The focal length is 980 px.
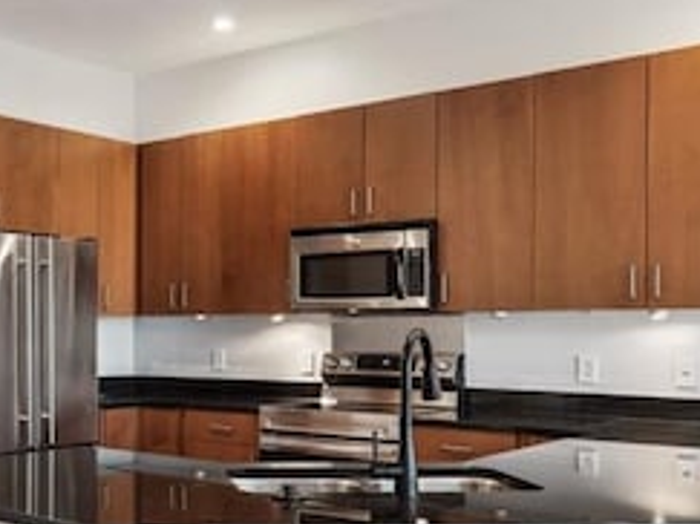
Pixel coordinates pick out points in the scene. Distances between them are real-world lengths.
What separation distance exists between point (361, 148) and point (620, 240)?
1256 millimetres

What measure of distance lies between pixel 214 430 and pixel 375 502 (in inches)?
120

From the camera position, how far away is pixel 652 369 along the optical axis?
435 cm

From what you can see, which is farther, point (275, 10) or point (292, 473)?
point (275, 10)

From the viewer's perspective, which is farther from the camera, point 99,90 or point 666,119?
point 99,90

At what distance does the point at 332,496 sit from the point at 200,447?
3.03m

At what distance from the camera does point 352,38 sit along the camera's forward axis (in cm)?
511

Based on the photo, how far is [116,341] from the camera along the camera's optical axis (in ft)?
18.7

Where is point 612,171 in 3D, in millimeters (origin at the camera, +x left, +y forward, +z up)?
(-987, 4151, 346)

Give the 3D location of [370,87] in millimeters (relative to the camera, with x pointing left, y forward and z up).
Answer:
(-73, 5043, 858)

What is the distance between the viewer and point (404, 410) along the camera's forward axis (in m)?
2.08

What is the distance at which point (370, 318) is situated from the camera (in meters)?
5.04

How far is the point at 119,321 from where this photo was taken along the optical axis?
227 inches

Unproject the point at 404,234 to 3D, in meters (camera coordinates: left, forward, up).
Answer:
(-0.22, 4.57, 0.12)

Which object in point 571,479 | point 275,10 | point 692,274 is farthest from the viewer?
point 275,10

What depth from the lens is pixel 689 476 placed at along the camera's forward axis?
2.38 metres

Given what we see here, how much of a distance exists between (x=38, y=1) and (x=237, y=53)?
4.30 feet

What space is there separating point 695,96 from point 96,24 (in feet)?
8.81

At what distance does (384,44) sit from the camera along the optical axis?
5009mm

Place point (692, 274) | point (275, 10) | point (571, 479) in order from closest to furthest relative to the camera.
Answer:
point (571, 479) < point (692, 274) < point (275, 10)

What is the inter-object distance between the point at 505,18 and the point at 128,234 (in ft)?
7.38

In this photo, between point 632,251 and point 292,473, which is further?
point 632,251

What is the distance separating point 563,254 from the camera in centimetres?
424
